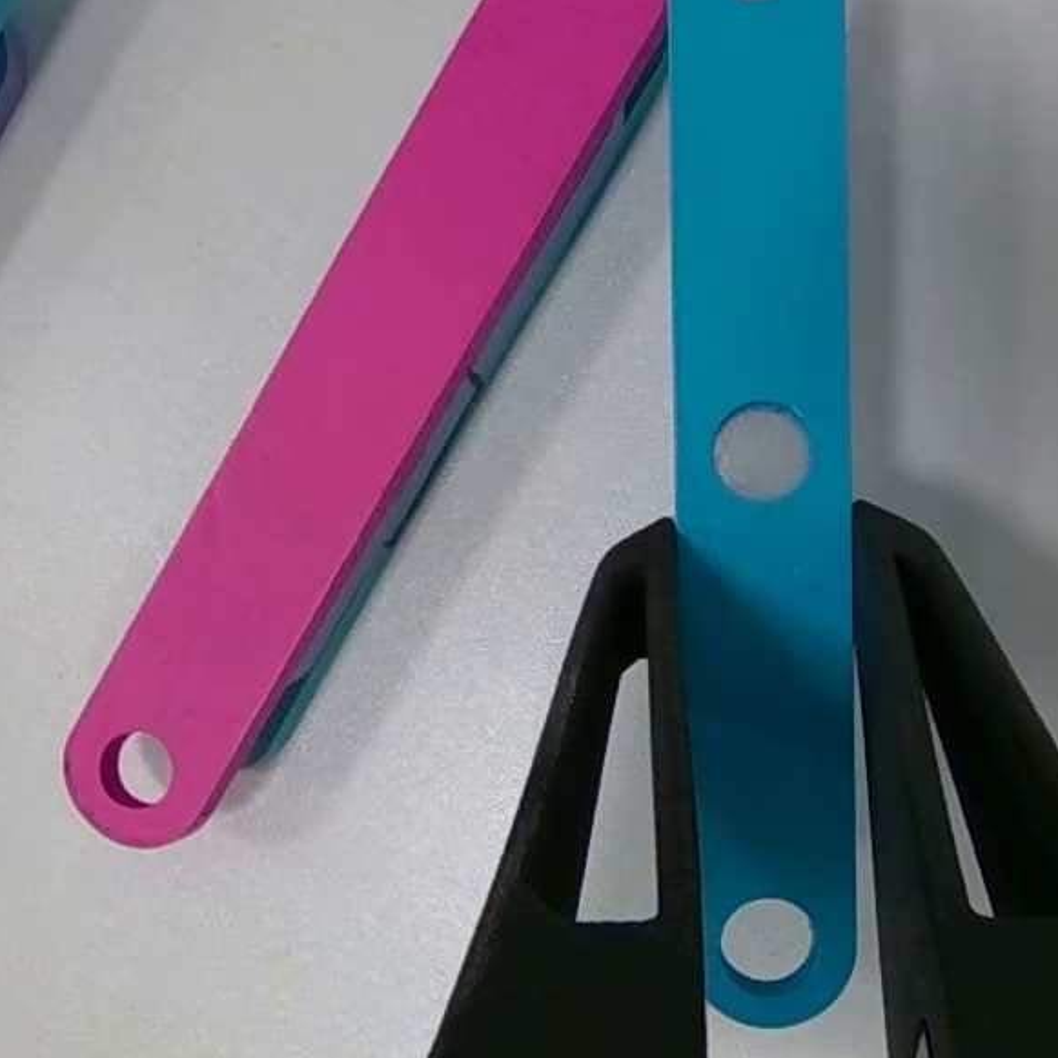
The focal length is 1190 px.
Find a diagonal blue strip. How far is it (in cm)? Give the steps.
Location: (758, 284)
Endpoints: (674, 483), (853, 481)
Span in pixels = √((853 − 674)² + (483 − 481)²) = 179 px
Physical span ≈ 1.8 cm
Depth = focal length × physical span / span in pixels = 1190 × 1.8 / 179 = 12.0 cm
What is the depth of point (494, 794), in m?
0.148
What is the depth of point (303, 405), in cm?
13.9
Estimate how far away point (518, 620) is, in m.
0.147
